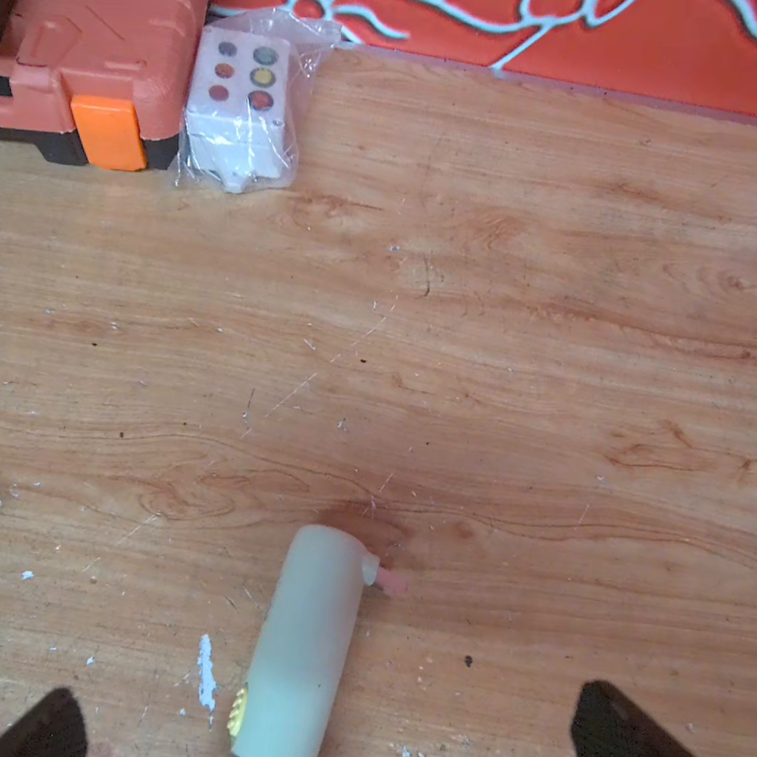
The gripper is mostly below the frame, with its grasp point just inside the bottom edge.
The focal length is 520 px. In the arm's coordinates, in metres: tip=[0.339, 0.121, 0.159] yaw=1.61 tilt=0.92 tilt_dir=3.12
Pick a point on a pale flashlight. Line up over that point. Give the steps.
Pale flashlight: pixel (303, 648)
Spot straight below the gripper: (308, 702)
Offset right in the picture ≈ -0.002 m
Offset up in the picture ≈ 0.017 m
Picture right, in the arm's axes = (cos(yaw), sin(yaw)) = (cos(1.61), sin(1.61)) = (-0.039, 0.999)
Picture up, in the arm's axes = (-sin(yaw), cos(yaw)) = (-0.999, -0.039)
Move = offset right × picture right + offset up × picture up = -0.002 × (-0.039, 0.999) + 0.017 × (-0.999, -0.039) = (-0.017, -0.003) m
New position = tip + move = (0.339, 0.121) + (-0.017, -0.003) = (0.322, 0.118) m
Distance to move = √((-0.017)² + (-0.003)²) = 0.017 m
Lined up before the move (within 0.02 m)? 0.017 < 0.02, so yes
